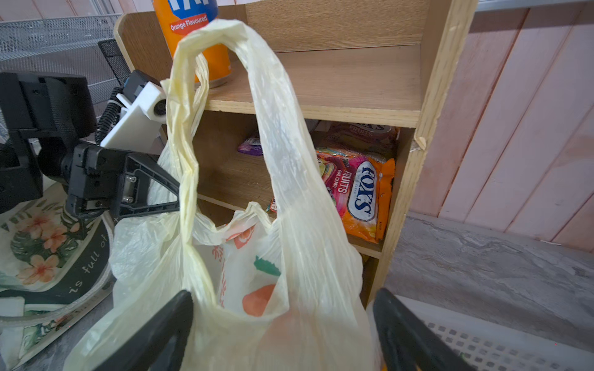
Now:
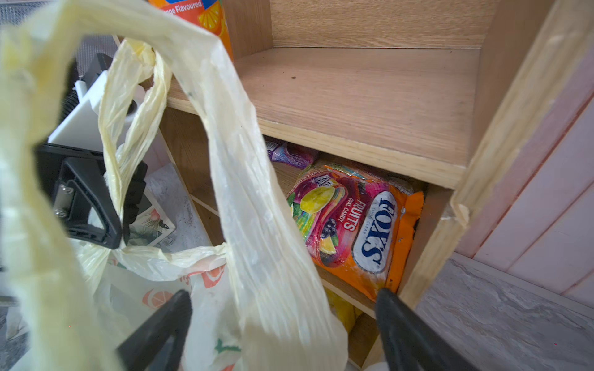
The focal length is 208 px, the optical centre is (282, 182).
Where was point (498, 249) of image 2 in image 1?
[455, 204]
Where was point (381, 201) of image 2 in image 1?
[363, 169]
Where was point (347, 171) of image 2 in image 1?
[332, 152]
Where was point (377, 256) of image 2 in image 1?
[367, 208]
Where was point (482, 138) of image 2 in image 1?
[426, 90]
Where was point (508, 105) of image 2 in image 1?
[436, 67]
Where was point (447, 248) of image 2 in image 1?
[416, 173]
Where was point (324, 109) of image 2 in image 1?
[318, 92]
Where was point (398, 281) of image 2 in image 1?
[385, 222]
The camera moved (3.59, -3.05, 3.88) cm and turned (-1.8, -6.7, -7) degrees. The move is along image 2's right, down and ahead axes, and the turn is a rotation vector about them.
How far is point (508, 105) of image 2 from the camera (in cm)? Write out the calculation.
Match in image 1: (436, 67)
Lens distortion: small, but non-square pixels can throw off triangulation
Depth by eye ~ 7.0 cm
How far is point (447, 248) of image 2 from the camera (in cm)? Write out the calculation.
Match in image 1: (416, 173)
Lens distortion: small
Without the rotation = (416, 173) rotated by (1.8, 6.7, 7) degrees = (454, 185)
Disparity in y = 185 - 248 = -63 px
Pixels from centre = 185 - 182 = 3 px
Depth = (focal length * move down - pixels from centre * move ahead) / disparity = (208 * (-3.05) - 3 * 3.88) / (-63) = (-634.4 - 11.64) / (-63) = -646.04 / (-63) = 10.3 cm
